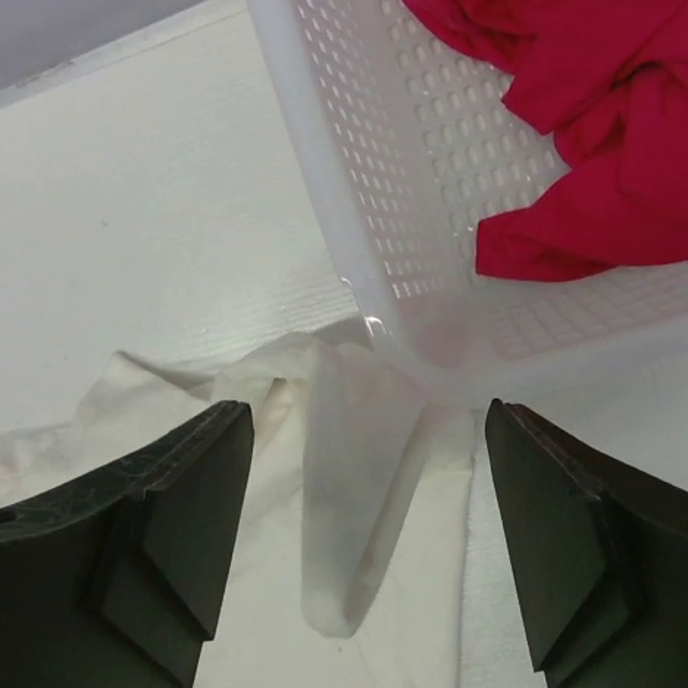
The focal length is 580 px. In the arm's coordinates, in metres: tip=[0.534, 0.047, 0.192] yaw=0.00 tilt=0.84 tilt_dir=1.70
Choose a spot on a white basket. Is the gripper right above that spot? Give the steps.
White basket: at (410, 147)
Spot straight below the gripper: (390, 373)
Gap right in the picture ~ 0.002 m
Gap up in the picture ~ 0.109 m
Picture right, in the arm's axes = (cos(yaw), sin(yaw)) = (cos(0.00), sin(0.00)) = (1.000, 0.000)
Picture up, in the arm's axes = (-sin(yaw), cos(yaw)) = (0.000, 1.000)
Move = gap right * picture right + gap up * picture up = 0.002 * (1.000, 0.000) + 0.109 * (0.000, 1.000) = (0.002, 0.109) m
Target = tip + move = (0.534, 0.047) + (0.002, 0.109) = (0.536, 0.156) m
Length of the move = sqrt(0.002**2 + 0.109**2) = 0.109 m
Lined up (within 0.02 m)? 0.109 >= 0.02, so no
